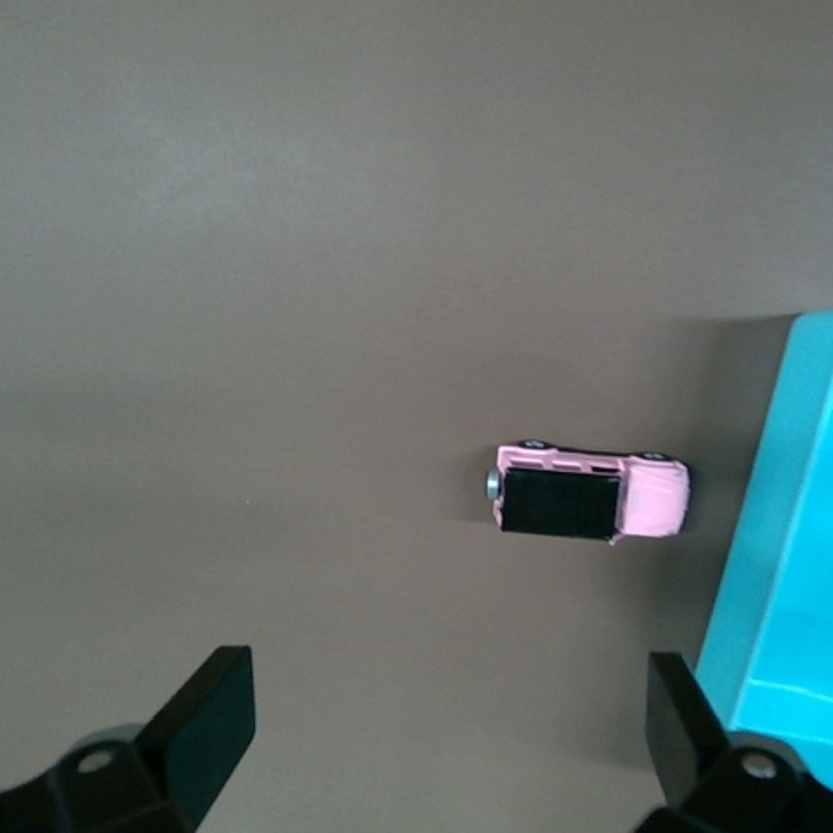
**Question:** Which side of the image has the pink jeep toy in it, right or left?
**Answer:** Right.

**Question:** Cropping away the half of the image without the pink jeep toy, which half would be kept, left or right?
**Answer:** Right.

